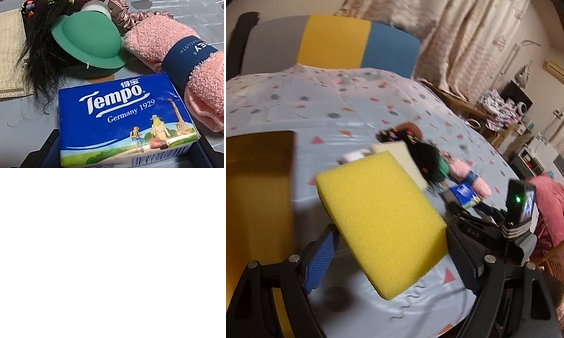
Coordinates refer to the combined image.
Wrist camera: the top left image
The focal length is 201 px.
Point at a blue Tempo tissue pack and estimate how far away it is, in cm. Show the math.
Pixel: (124, 112)
Opposite edges: (118, 79), (133, 166)
Span in the image = sqrt((133 - 118)**2 + (166 - 79)**2) = 88 px
Actual span ~ 5.1 cm
Distance from the camera = focal length * actual span / span in the image = 201 * 5.1 / 88 = 11.6 cm
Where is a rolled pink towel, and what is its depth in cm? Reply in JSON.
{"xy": [209, 75], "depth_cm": 11.7}
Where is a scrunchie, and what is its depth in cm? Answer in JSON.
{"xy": [127, 14], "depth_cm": 20.1}
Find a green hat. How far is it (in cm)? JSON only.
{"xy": [88, 43], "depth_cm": 15.2}
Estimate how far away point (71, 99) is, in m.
0.11
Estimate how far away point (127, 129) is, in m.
0.10
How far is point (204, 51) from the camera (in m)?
0.13
